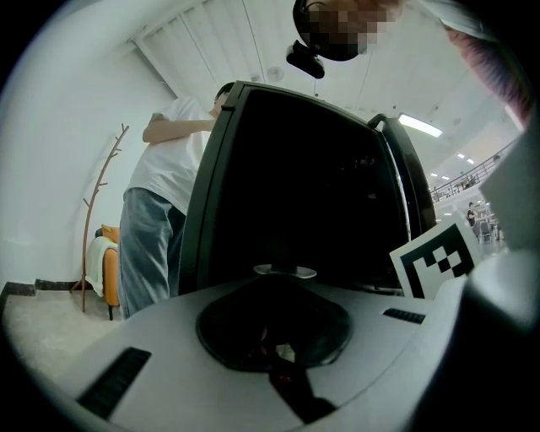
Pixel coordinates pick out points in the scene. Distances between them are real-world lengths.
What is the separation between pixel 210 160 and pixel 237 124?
0.069 m

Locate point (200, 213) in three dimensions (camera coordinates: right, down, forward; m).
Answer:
(-0.068, 0.001, 0.119)

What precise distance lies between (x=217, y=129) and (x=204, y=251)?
150mm

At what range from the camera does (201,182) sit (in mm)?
126

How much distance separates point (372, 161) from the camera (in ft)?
0.778

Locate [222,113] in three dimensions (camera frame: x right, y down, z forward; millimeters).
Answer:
(-67, -144, 152)

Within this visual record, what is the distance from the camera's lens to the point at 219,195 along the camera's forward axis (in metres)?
0.128

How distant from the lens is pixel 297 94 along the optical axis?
192 millimetres

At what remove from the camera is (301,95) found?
194mm

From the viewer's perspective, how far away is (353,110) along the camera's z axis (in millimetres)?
1557

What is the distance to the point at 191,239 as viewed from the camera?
112 mm

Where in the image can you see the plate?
[304, 272]

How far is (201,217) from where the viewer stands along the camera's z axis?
118mm

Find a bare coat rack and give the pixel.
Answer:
[89,211]
